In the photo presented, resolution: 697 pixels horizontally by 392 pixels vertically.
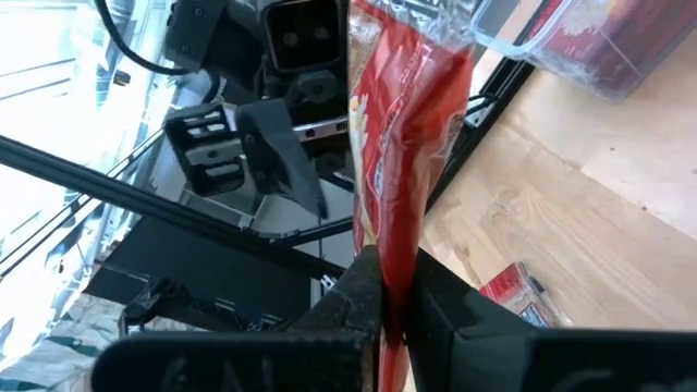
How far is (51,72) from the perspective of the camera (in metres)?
3.404

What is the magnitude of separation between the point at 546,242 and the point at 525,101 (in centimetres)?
24.7

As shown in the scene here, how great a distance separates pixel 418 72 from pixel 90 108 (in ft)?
15.716

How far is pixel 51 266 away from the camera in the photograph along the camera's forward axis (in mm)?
3807

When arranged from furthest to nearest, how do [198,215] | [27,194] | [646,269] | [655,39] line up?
[27,194], [198,215], [655,39], [646,269]

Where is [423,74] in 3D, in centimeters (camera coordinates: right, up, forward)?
(1.6, 2.7, 7.6)

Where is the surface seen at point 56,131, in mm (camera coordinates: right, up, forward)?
(-3029, 689, 3580)

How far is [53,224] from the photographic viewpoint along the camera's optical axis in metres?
3.494

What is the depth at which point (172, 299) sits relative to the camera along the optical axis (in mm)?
697

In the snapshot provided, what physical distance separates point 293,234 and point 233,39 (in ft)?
1.472

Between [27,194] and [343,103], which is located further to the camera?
[27,194]

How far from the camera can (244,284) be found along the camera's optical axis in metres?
2.790

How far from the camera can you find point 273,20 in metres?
0.193

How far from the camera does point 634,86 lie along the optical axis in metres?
0.387

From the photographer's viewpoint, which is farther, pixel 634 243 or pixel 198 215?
pixel 198 215

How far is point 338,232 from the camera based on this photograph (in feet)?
2.173
